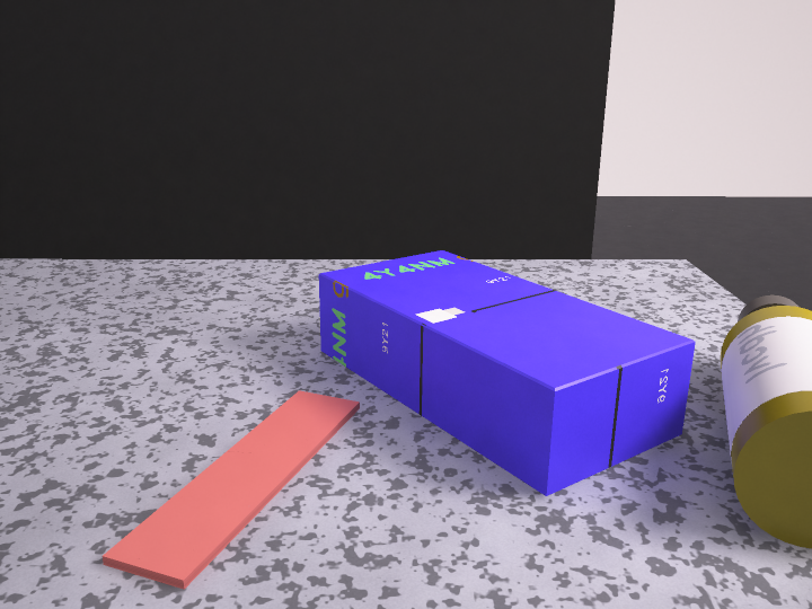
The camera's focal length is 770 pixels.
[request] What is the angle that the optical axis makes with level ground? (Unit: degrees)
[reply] 19°.
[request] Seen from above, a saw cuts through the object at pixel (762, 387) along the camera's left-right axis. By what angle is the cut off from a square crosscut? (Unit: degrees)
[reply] 19°.
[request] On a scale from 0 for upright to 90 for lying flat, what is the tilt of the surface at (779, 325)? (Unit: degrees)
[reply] 74°.
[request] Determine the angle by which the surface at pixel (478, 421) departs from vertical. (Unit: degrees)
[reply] 0°.
